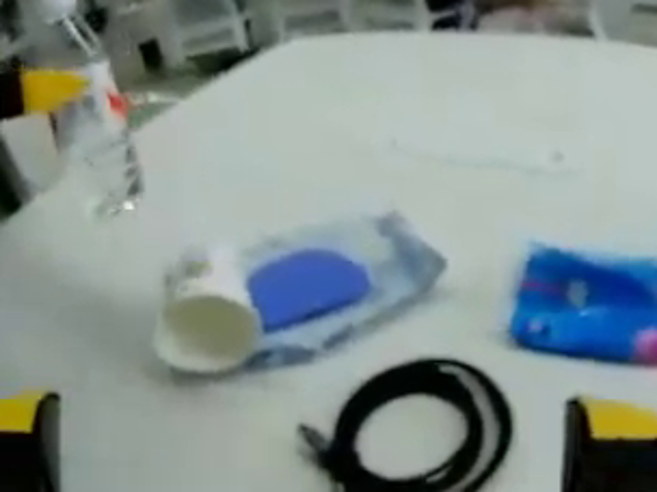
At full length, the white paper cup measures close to 8.9 cm.
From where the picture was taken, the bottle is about 29.7 cm away.
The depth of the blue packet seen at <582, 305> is 27.7 cm.
